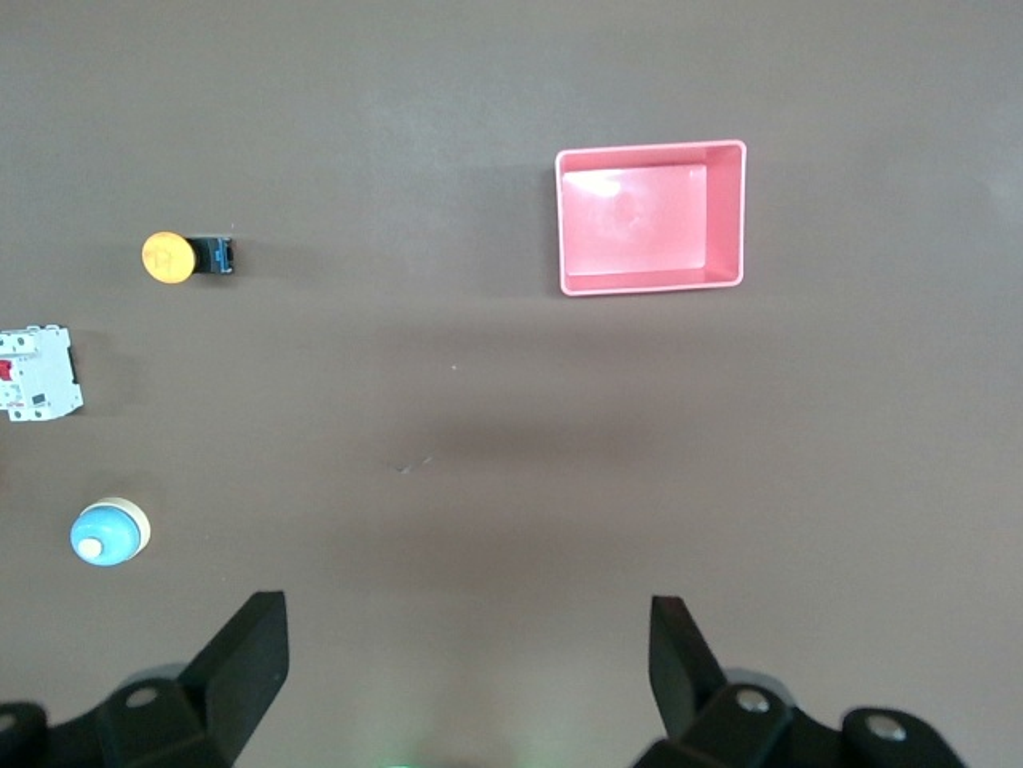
To grasp the yellow button near (168,256), what opening width is needed? (Unit: meters) Format: JSON
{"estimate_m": 0.039}
How far back from the lens is the yellow button near (168,256)? (Unit: meters) Format: JSON
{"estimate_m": 0.467}
How far is the pink bin near (648,215) from me, looking through this camera? (Unit: meters) Format: JSON
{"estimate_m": 0.539}
